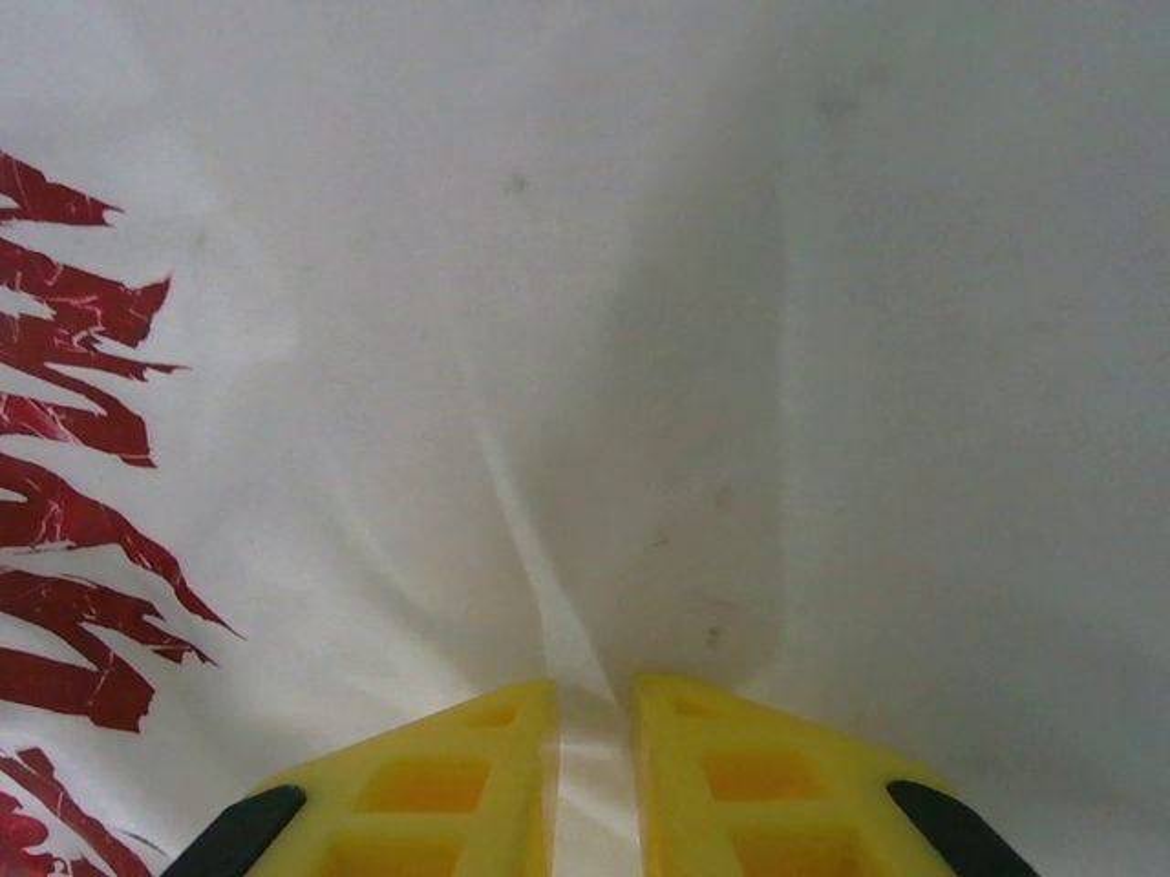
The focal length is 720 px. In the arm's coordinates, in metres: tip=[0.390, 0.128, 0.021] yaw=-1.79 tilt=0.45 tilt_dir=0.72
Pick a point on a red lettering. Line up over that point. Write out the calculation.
Red lettering: pixel (66, 514)
Spot straight below the gripper: (609, 688)
Error right in the image ≈ -0.099 m
Error up in the image ≈ 0.018 m
Image right, in the arm's axes = (cos(yaw), sin(yaw)) = (cos(-1.79), sin(-1.79)) = (-0.217, -0.976)
Image up, in the arm's axes = (-sin(yaw), cos(yaw)) = (0.976, -0.217)
Move = error right · image right + error up · image up = -0.099 · (-0.217, -0.976) + 0.018 · (0.976, -0.217) = (0.039, 0.093) m
New position = tip + move = (0.390, 0.128) + (0.039, 0.093) = (0.429, 0.221) m
Length of the move = √(0.039² + 0.093²) = 0.101 m
Already lined up (within 0.02 m)? 0.101 ≥ 0.02, so no
